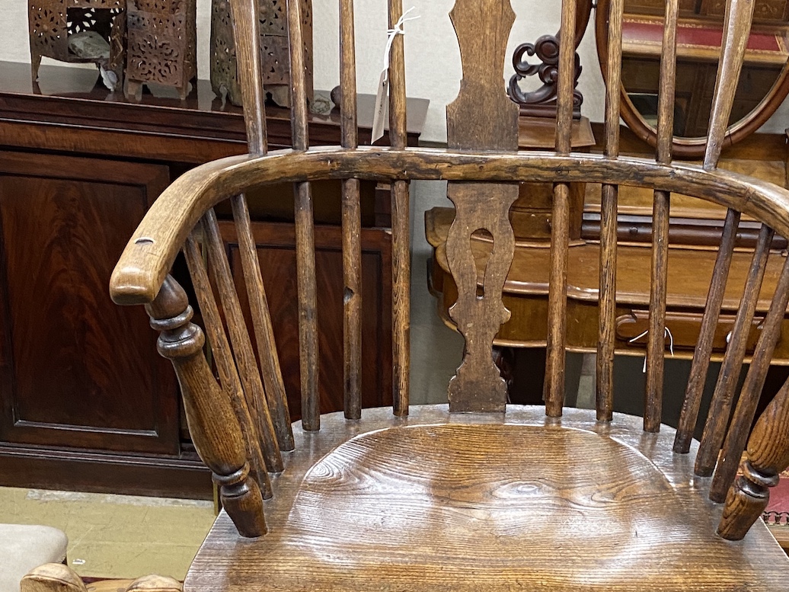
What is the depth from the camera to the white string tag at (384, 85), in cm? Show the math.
Opposite edges: (406, 11), (371, 143)
True span across the view ~ 18.2 cm
Span in the image = sqrt((406 - 371)**2 + (143 - 11)**2) = 137 px
Focal length ~ 1120 px
Distance = focal length * true span / span in the image = 1120 * 18.2 / 137 = 148.8 cm
